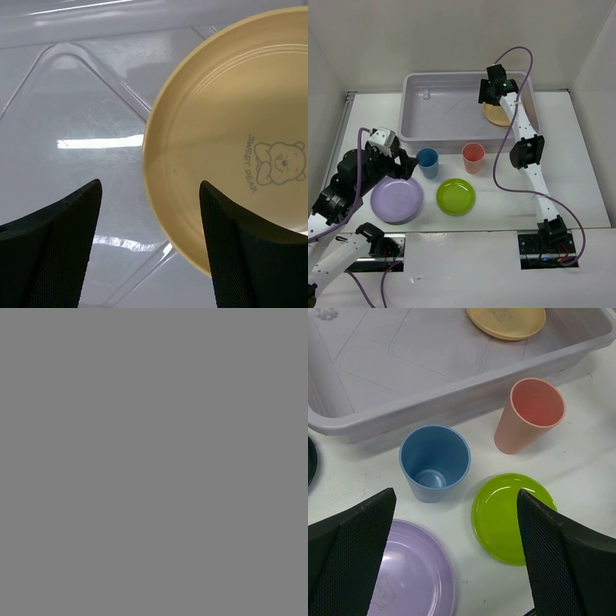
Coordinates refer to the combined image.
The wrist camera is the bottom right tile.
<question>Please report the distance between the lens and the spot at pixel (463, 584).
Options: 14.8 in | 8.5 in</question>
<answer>14.8 in</answer>
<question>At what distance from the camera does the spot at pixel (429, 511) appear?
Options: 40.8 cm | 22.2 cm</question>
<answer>40.8 cm</answer>
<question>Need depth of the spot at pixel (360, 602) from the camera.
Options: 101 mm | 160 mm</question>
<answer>101 mm</answer>
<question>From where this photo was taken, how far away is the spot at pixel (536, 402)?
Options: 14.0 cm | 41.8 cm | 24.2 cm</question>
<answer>41.8 cm</answer>
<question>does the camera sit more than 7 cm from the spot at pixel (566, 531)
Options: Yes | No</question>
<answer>Yes</answer>
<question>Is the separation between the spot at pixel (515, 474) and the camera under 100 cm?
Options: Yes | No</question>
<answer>Yes</answer>
